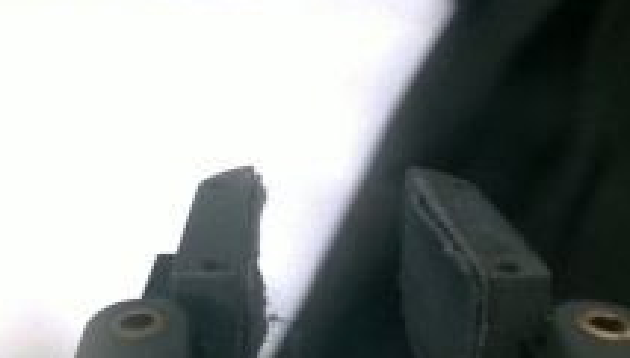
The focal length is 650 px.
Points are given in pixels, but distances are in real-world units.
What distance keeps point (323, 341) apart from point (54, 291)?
0.062 metres

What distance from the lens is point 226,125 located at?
143 mm

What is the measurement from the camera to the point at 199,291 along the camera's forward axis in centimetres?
7.1

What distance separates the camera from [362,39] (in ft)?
0.496

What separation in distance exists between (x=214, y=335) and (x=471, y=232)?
33mm

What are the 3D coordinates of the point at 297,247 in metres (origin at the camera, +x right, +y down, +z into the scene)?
(-0.003, 0.012, 0.117)

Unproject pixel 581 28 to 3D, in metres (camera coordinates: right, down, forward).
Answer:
(0.051, -0.029, 0.126)

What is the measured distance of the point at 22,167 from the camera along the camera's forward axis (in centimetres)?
14.1

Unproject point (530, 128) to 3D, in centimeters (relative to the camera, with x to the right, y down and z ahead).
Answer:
(3.8, -0.9, 11.6)

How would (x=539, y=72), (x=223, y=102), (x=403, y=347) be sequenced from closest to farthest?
(x=403, y=347), (x=539, y=72), (x=223, y=102)

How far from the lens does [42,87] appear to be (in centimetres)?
14.9

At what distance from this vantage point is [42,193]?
138mm

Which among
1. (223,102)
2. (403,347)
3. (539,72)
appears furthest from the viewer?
(223,102)

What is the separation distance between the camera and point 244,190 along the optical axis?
3.62 inches

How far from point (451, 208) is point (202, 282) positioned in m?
0.035

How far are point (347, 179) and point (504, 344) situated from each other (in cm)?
6.2

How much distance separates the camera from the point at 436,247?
0.083 metres

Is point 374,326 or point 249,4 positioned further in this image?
point 249,4

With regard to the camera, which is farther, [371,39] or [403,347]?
[371,39]

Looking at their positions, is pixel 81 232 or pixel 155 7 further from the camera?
pixel 155 7

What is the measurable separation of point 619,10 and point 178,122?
0.307 ft

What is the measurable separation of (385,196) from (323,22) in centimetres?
5.6

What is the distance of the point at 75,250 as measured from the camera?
0.433ft
